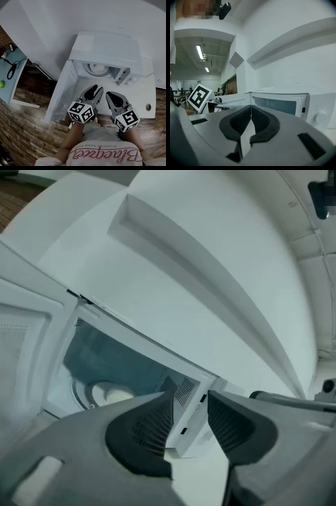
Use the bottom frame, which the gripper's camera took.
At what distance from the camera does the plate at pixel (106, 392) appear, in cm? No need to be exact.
Roughly 29 centimetres from the viewpoint.

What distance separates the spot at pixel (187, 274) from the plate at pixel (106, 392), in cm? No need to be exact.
Straight line: 64 centimetres.

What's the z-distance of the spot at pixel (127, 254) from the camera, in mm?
The camera is 495 millimetres from the spot at pixel (127, 254).

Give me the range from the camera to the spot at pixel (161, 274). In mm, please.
About 550 millimetres.

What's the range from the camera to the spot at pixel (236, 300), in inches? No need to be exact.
Roughly 25 inches.

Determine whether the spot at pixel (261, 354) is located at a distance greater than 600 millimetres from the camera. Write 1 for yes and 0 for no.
1

